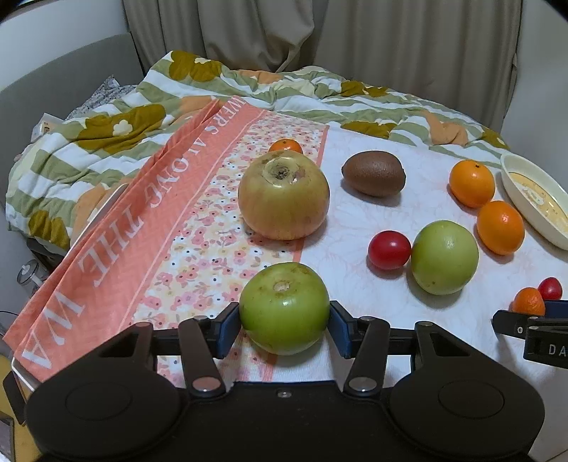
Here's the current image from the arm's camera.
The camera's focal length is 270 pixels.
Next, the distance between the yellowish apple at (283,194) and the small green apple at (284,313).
Best guess: 0.09 metres.

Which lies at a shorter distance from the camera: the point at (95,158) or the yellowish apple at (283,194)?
Going with the yellowish apple at (283,194).

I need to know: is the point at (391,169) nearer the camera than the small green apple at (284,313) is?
No

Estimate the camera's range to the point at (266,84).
0.90 metres.

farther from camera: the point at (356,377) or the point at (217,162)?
Probably the point at (217,162).

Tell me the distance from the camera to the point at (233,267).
It's about 0.20 metres away.

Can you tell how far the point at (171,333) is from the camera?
Depth: 0.10 metres.

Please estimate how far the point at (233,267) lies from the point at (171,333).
It comes to 0.10 metres.

